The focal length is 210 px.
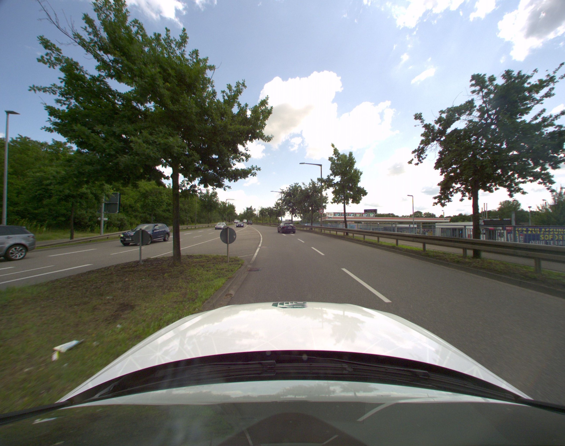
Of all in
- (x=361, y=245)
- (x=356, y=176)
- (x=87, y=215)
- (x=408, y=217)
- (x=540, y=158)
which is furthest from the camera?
(x=408, y=217)

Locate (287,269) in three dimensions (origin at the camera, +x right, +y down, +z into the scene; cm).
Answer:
(3, 162, 732)

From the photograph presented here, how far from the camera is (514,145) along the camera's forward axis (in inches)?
242

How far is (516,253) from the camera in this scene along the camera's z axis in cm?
526

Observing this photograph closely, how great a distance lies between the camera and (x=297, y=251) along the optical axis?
1160cm

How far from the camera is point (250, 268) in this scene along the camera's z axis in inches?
294

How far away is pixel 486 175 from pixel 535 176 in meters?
1.43

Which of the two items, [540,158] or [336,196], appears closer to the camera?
[540,158]

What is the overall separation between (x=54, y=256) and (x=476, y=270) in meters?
19.7

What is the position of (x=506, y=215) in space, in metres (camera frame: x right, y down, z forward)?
(20.07, -0.58, 19.26)

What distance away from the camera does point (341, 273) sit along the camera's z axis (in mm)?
6591

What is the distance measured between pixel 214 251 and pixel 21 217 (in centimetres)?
2589

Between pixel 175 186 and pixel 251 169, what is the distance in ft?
10.2

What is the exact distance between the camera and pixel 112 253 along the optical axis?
13003 mm

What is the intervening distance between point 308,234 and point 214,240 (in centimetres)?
1032

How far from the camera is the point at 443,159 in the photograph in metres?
7.21

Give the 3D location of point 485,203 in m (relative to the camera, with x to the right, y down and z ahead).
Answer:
(21.55, -1.98, 22.90)

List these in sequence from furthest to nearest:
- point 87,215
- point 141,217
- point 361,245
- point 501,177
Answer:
point 141,217 → point 87,215 → point 361,245 → point 501,177

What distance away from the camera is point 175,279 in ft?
19.2

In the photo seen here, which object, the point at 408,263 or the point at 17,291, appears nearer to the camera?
the point at 17,291

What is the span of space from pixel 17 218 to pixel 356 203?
3318 cm

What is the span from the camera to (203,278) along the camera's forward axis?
5.69 meters

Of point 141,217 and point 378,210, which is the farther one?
point 378,210
